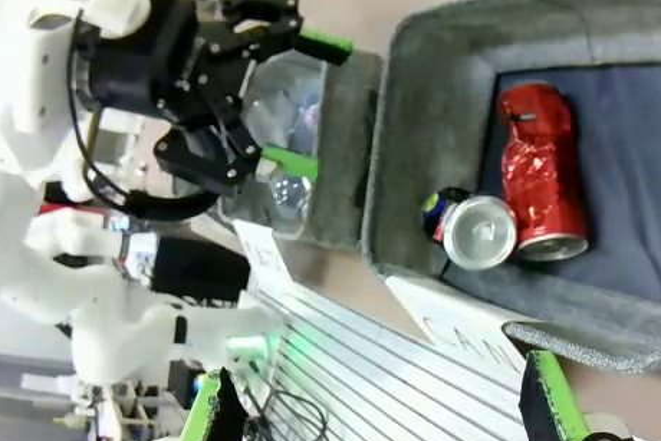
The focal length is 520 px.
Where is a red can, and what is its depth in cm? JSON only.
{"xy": [541, 171], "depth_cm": 35.1}
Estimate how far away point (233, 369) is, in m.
1.04
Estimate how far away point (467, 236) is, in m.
0.35
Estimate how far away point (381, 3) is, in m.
0.63
